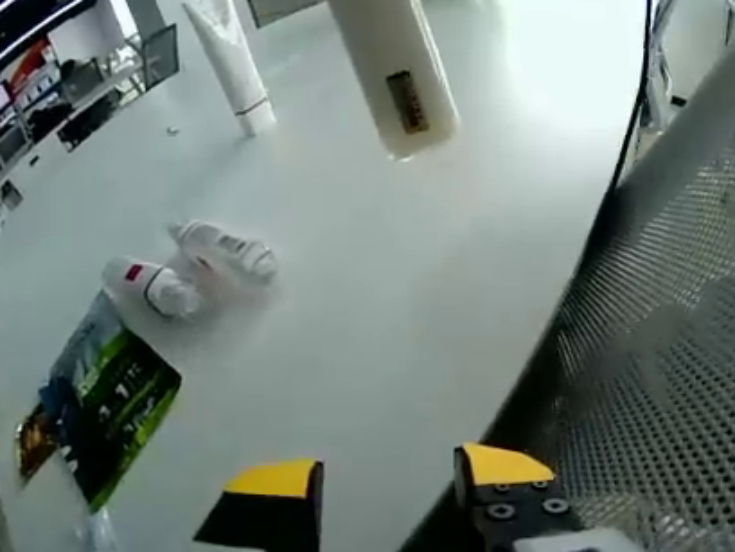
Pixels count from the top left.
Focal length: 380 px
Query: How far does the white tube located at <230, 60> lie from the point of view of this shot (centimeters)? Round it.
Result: 34 cm
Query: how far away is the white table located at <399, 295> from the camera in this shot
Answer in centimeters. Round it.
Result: 21 cm
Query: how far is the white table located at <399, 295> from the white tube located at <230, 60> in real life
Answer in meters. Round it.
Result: 0.31 m
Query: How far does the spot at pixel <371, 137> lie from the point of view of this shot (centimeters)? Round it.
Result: 34 cm
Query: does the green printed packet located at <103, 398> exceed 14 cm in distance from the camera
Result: yes
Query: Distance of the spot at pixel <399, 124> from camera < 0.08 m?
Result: no
